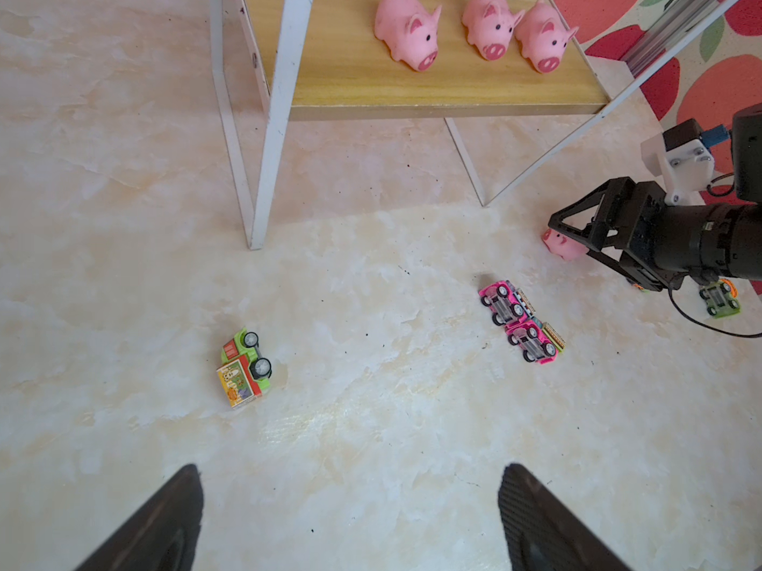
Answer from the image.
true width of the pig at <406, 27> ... 42 millimetres
